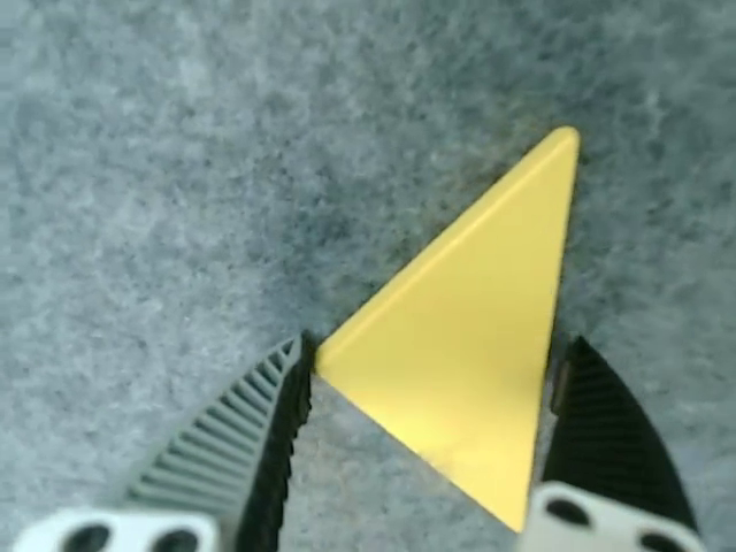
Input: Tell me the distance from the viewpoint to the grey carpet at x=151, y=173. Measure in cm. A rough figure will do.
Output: 11
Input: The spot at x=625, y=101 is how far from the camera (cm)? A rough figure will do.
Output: 11
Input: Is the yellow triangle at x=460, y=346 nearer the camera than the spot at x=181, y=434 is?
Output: No.
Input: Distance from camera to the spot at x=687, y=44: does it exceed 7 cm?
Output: Yes.
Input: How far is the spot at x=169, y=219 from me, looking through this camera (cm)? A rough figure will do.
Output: 11
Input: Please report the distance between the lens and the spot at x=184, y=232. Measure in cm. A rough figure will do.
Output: 12
